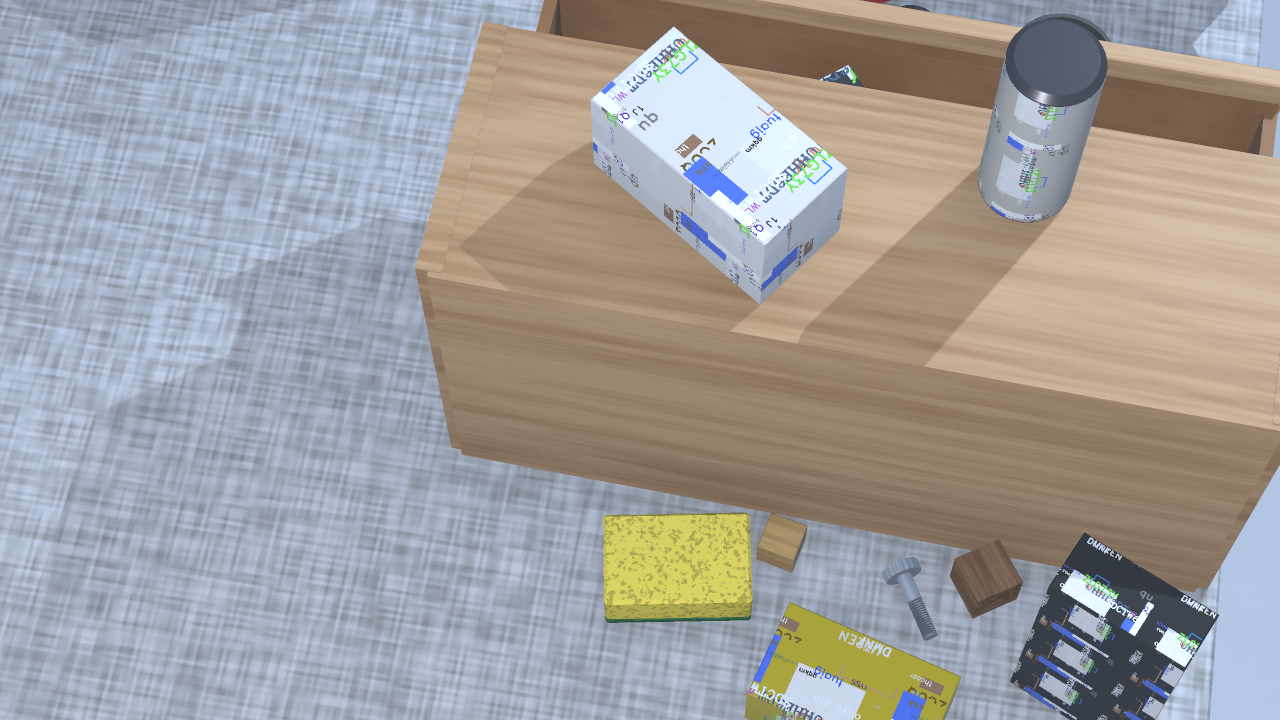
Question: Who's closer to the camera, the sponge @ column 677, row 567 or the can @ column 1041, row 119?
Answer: The can is closer.

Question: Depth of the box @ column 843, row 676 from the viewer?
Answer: Around 148 centimeters.

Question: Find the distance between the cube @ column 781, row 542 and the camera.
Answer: 155 centimeters, roughly.

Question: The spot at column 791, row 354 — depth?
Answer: Somewhere near 136 centimeters.

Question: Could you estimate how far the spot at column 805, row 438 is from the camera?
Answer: Estimated at 146 centimeters.

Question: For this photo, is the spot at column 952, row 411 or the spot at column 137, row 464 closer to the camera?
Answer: The spot at column 952, row 411 is closer.

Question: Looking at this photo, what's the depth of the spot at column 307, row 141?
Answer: Roughly 170 centimeters from the viewpoint.

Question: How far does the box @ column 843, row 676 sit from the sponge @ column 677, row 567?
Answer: Best guess: 13 centimeters.

